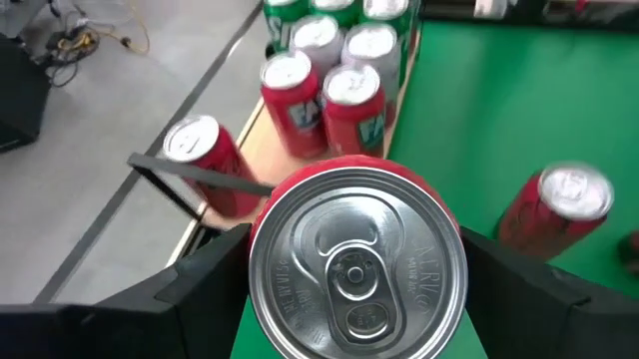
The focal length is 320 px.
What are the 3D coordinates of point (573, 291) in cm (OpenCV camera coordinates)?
(4.9, 2.1, 6.3)

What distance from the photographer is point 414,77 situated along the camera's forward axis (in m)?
0.535

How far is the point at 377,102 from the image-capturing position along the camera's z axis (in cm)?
30.4

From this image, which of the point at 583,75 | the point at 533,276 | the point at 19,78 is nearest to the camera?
the point at 533,276

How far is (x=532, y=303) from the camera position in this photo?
2.68 inches

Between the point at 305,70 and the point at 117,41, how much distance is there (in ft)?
8.459

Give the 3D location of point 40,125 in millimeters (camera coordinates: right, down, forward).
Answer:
(-1697, -344, 1924)

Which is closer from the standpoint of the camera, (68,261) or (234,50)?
(68,261)

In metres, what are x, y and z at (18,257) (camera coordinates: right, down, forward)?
(-1.386, 0.345, 1.461)

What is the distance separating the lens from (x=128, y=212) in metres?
1.504

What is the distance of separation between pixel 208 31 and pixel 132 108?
740mm

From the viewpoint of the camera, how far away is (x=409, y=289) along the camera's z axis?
0.080m

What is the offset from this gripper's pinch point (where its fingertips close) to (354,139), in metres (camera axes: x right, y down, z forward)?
(0.023, -0.063, 0.219)

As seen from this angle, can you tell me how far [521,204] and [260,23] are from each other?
2.207 m

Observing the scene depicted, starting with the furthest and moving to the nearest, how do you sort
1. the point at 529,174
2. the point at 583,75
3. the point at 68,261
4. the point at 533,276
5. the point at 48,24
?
the point at 48,24 > the point at 68,261 > the point at 583,75 > the point at 529,174 > the point at 533,276

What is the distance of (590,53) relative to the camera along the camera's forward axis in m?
0.508

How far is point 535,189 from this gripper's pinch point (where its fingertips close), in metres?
0.247

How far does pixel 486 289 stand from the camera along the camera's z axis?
0.084m

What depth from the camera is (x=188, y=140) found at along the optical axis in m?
0.301

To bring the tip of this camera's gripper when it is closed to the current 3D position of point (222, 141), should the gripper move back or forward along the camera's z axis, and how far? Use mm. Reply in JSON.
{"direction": "forward", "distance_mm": 193}

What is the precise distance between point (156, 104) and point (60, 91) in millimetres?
780

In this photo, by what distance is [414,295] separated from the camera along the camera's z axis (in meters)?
0.080

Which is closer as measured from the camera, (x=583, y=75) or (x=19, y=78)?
(x=583, y=75)

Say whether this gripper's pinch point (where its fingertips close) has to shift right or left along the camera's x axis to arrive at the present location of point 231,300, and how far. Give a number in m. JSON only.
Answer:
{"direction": "left", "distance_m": 0.034}

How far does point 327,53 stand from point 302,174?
30.3 centimetres

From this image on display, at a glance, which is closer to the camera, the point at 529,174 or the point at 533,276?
the point at 533,276

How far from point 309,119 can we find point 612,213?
37.1 centimetres
